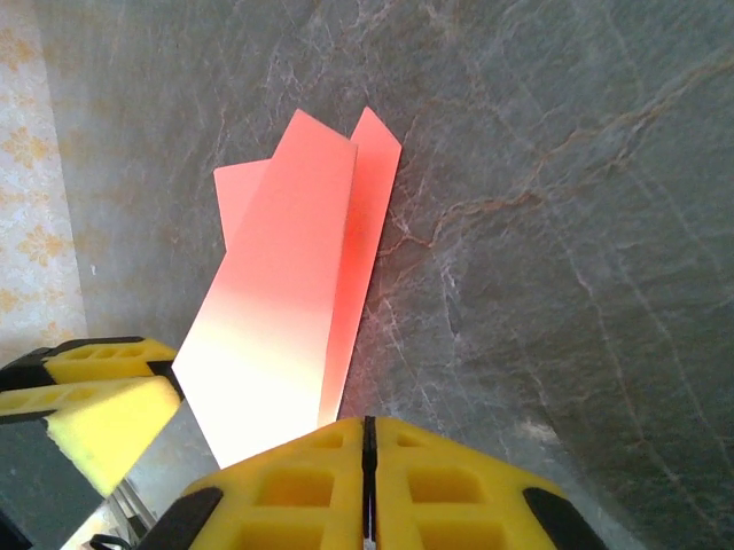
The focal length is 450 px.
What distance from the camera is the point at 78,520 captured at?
0.153 m

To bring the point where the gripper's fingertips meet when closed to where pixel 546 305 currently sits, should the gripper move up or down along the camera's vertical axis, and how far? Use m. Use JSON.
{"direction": "up", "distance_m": 0.028}

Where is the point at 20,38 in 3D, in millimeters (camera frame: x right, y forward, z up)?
(-508, 643, 337)

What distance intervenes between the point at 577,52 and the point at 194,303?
226 mm

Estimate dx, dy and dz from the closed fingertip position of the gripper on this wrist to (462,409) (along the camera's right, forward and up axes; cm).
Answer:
(2.2, 1.6, 0.1)

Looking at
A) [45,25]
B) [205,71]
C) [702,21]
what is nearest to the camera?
[702,21]

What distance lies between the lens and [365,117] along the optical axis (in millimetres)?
121

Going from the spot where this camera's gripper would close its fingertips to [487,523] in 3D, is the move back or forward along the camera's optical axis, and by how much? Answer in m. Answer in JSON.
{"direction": "back", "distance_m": 0.035}

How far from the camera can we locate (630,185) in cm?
7.5

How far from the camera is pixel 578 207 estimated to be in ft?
0.267

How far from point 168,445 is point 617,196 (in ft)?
1.205

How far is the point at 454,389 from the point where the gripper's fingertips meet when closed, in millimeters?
27

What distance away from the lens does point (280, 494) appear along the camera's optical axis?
73mm

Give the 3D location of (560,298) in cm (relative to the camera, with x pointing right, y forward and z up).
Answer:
(3.6, 8.6, -0.5)

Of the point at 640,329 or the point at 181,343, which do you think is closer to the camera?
the point at 640,329

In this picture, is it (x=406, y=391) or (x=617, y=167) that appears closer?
(x=617, y=167)

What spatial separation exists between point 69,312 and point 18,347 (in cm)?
7.4

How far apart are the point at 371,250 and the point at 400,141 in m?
0.031

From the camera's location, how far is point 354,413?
0.145 metres

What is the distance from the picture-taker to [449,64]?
0.099 meters

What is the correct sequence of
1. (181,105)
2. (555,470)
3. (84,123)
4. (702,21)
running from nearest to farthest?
(702,21) → (555,470) → (181,105) → (84,123)

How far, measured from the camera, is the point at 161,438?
1.181ft

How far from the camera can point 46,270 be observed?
0.641 m

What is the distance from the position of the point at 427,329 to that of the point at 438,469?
4.7cm

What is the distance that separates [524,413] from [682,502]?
0.030 metres

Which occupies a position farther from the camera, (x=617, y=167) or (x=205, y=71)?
(x=205, y=71)

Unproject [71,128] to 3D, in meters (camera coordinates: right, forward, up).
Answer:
(-0.341, 0.504, 0.162)
